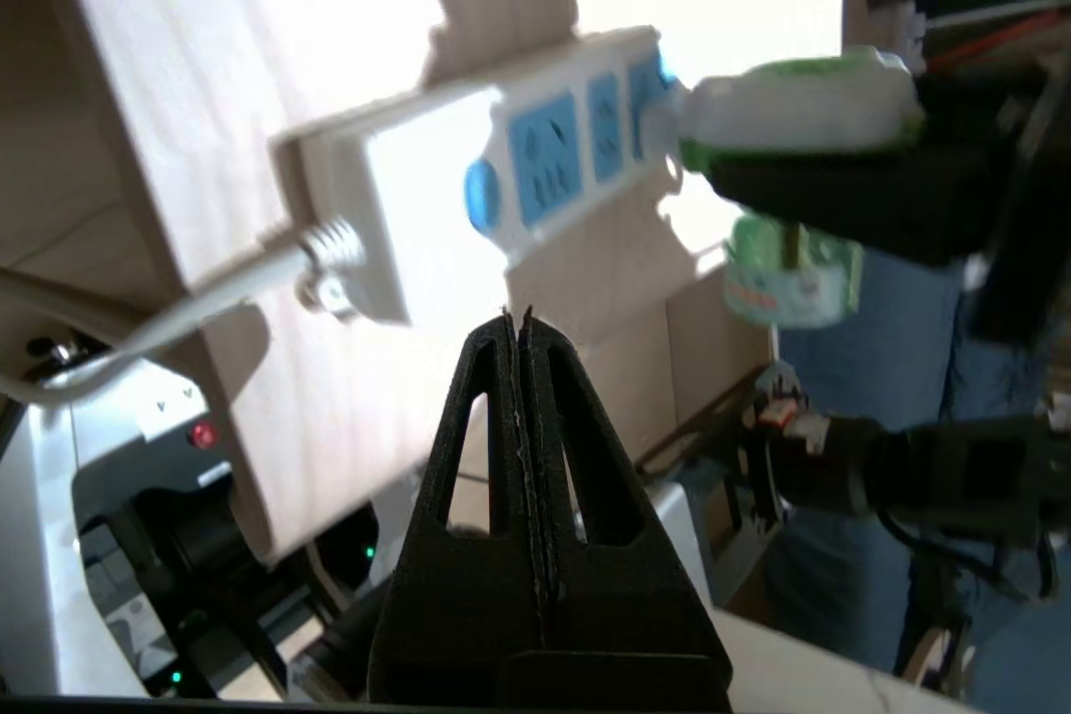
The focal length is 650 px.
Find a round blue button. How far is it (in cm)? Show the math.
Location: (481, 174)
Opposite edges: (480, 159), (485, 232)
Size in pixels = sqrt((485 - 480)^2 + (232 - 159)^2) = 73 px
True size: about 2.1 cm
Distance = focal length * true size / size in pixels = 650 * 2.1 / 73 = 18.7 cm
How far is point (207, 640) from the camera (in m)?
0.732
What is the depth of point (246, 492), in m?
0.189
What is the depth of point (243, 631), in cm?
74.4
